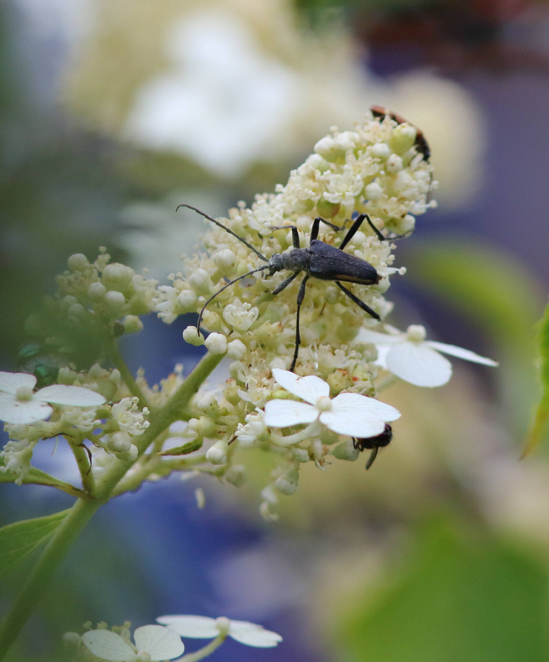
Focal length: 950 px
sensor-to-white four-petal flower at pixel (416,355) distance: 13 cm.
